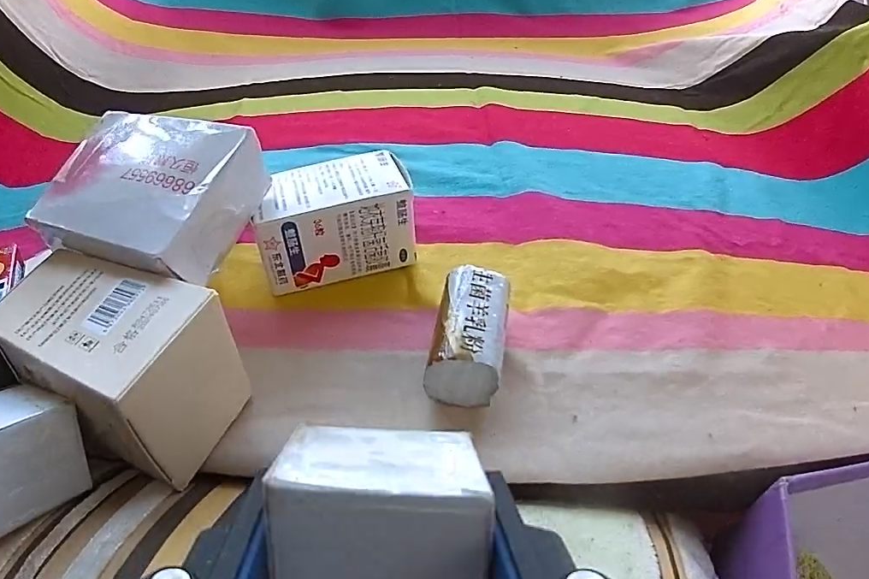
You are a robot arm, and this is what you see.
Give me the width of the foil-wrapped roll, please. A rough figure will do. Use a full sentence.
The width across the foil-wrapped roll works out to 24 millimetres.
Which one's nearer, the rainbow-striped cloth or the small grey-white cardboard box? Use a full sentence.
Comparing how far the rainbow-striped cloth and the small grey-white cardboard box are from the camera, the nearer is the small grey-white cardboard box.
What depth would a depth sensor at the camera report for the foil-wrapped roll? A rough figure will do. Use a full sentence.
The foil-wrapped roll has a depth from the camera of 174 millimetres.
